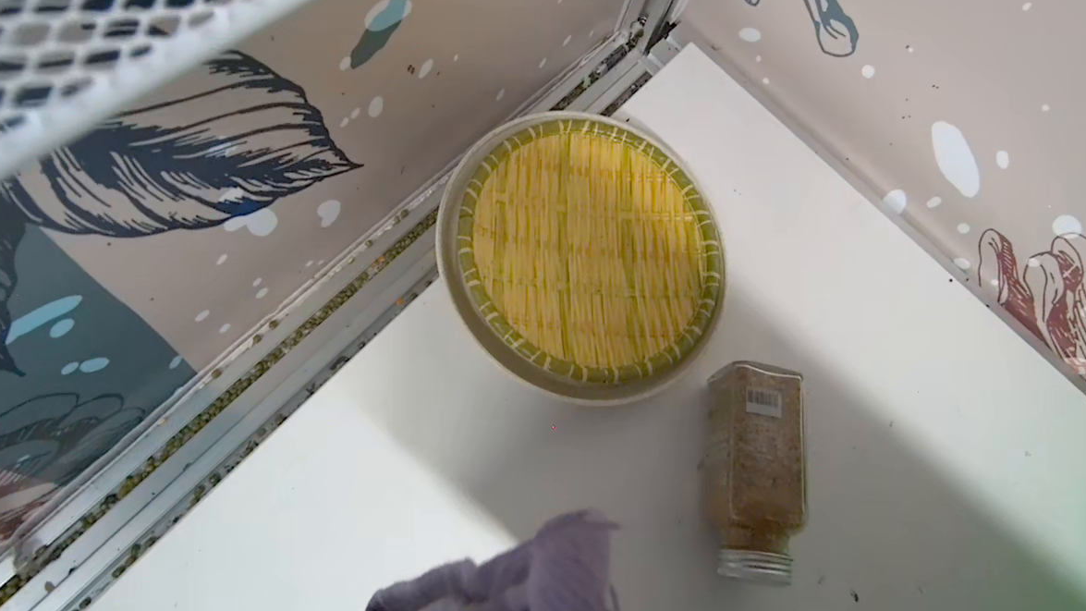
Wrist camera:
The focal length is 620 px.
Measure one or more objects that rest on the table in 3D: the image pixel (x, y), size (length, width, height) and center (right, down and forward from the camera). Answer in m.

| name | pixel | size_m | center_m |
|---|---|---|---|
| glass spice jar | [753, 460] | [0.110, 0.051, 0.052] | [0.120, 0.094, 0.377] |
| yellow round plate | [580, 253] | [0.186, 0.184, 0.029] | [0.027, -0.034, 0.420] |

